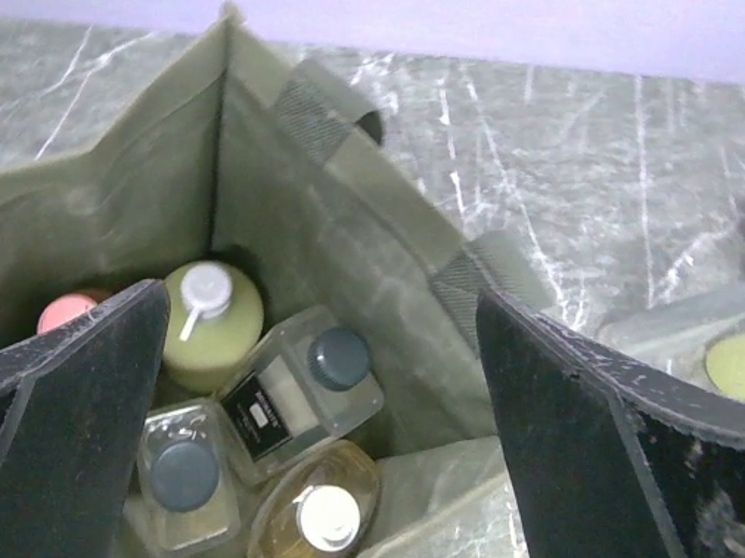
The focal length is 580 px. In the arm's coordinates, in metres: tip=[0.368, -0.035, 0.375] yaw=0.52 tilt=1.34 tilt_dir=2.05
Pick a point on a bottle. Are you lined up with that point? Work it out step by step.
Bottle: pixel (306, 387)
Where the gripper would land if lowered straight down: (258, 429)
Error right in the image ≈ 0.023 m
Error up in the image ≈ 0.017 m
Image right, in the arm's axes = (cos(yaw), sin(yaw)) = (cos(0.52), sin(0.52)) = (0.868, 0.497)
Image up, in the arm's axes = (-sin(yaw), cos(yaw)) = (-0.497, 0.868)
Move = error right × image right + error up × image up = 0.023 × (0.868, 0.497) + 0.017 × (-0.497, 0.868) = (0.012, 0.026) m
New position = tip + move = (0.368, -0.035) + (0.012, 0.026) = (0.380, -0.009) m
Distance to move = √(0.012² + 0.026²) = 0.029 m
Lined up (within 0.02 m)? 0.029 ≥ 0.02, so no
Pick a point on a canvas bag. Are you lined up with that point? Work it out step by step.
Canvas bag: pixel (244, 160)
Where the gripper would land if lowered straight down: (258, 429)
Error right in the image ≈ -0.024 m
Error up in the image ≈ 0.135 m
Image right, in the arm's axes = (cos(yaw), sin(yaw)) = (cos(0.52), sin(0.52)) = (0.868, 0.497)
Image up, in the arm's axes = (-sin(yaw), cos(yaw)) = (-0.497, 0.868)
Move = error right × image right + error up × image up = -0.024 × (0.868, 0.497) + 0.135 × (-0.497, 0.868) = (-0.088, 0.105) m
New position = tip + move = (0.368, -0.035) + (-0.088, 0.105) = (0.280, 0.070) m
Distance to move = √((-0.088)² + 0.105²) = 0.137 m
Lined up (within 0.02 m)? 0.137 ≥ 0.02, so no
